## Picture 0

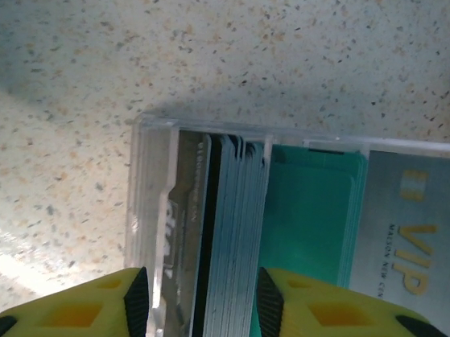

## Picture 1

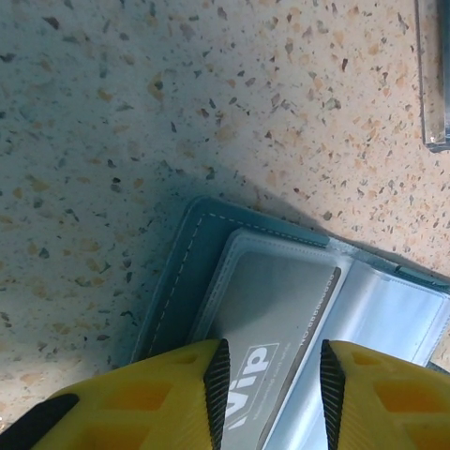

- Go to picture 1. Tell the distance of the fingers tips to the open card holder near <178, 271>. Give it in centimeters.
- Looks like 3.4 centimetres.
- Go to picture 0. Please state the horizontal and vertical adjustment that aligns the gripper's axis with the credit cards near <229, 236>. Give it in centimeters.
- Translate 0.9 centimetres right and 0.4 centimetres up.
